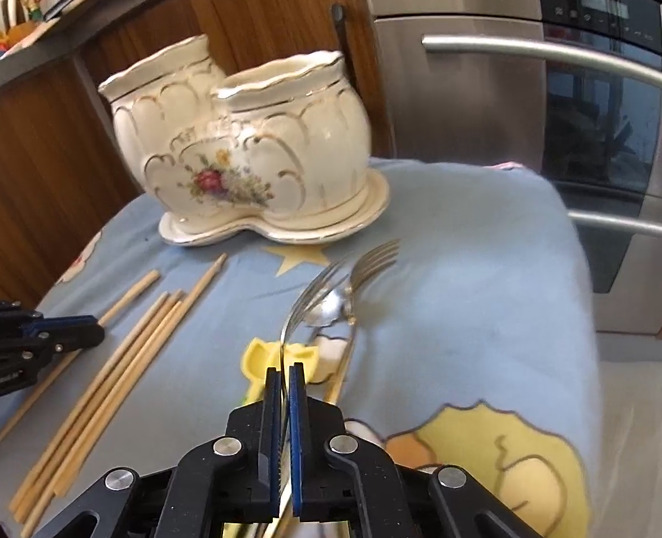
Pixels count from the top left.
From the camera's viewpoint, the closer of the ceramic holder located at x=247, y=145 and the chopstick located at x=128, y=299 is the ceramic holder.
In this photo, of the surface at x=221, y=164 and the surface at x=482, y=442, the one closer to the camera is the surface at x=482, y=442.
The camera depth at the silver fork located at x=306, y=295 is 19.4 centimetres.
